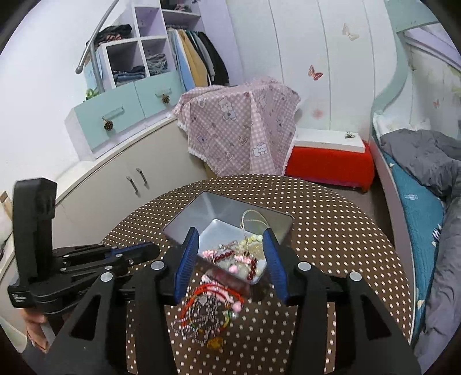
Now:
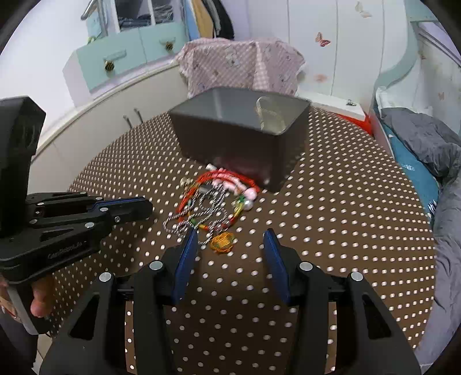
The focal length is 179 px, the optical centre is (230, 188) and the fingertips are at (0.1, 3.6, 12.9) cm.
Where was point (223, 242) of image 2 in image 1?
[215, 345]
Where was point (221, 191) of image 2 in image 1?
[214, 301]
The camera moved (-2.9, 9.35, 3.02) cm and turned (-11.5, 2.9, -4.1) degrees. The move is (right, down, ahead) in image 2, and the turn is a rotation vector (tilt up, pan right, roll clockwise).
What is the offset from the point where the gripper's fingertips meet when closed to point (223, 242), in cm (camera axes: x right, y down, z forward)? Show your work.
Match in image 1: (215, 345)
Lens distortion: too large to triangulate
Depth by eye ≈ 13.5 cm
Right of the camera = (x − centre x) × depth / focal length = (223 − 230) × 13.5 / 179 = -0.5 cm
Down from the camera = (y − centre y) × depth / focal length = (242 − 188) × 13.5 / 179 = 4.1 cm
Offset = (right, down, depth) − fingertips = (-0.5, 4.1, 13.5) − (0.1, 3.6, 12.9) = (-0.6, 0.5, 0.6) cm
Would closing now pinch that exact spot? yes
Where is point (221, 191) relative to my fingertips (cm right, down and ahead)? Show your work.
Match in image 1: (214, 301)
Lens distortion: too large to triangulate
Depth by eye ≈ 17.9 cm
Right of the camera = (x − centre x) × depth / focal length = (221 − 230) × 17.9 / 179 = -0.9 cm
Down from the camera = (y − centre y) × depth / focal length = (191 − 188) × 17.9 / 179 = 0.3 cm
Offset = (right, down, depth) − fingertips = (-0.9, 0.3, 17.9) − (0.1, 3.6, 12.9) = (-1.0, -3.3, 5.0) cm
Would closing now pinch that exact spot? no
